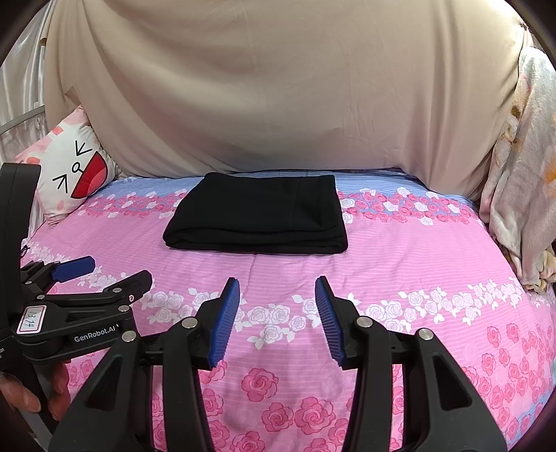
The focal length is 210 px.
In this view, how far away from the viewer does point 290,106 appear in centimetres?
40.3

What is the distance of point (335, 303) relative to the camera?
96 mm

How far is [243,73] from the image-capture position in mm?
359

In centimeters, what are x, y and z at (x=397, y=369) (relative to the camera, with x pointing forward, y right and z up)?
(17.8, 13.5, -16.0)

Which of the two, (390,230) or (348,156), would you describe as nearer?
(390,230)

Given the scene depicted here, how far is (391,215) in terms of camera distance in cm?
40.2

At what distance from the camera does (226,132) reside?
18.28 inches

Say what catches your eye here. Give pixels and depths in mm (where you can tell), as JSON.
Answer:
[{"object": "cartoon-face pillow", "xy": [75, 173]}, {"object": "black pants", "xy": [257, 215], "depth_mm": 350}, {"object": "beige sheet", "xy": [278, 86], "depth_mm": 374}, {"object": "bed", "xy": [434, 250], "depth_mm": 319}]

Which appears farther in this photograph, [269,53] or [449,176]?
[449,176]

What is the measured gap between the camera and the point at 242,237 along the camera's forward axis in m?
0.33

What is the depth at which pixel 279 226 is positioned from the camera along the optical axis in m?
0.32

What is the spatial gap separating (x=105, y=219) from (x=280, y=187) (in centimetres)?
47.1

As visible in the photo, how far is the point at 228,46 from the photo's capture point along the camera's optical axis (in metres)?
0.32

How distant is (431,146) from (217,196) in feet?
1.69

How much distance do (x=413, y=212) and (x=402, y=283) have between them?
21.5 cm

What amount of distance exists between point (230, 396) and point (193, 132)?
522 millimetres

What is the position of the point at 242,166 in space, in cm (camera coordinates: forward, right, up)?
(55.1, -9.6, 16.6)

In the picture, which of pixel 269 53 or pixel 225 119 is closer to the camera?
pixel 269 53
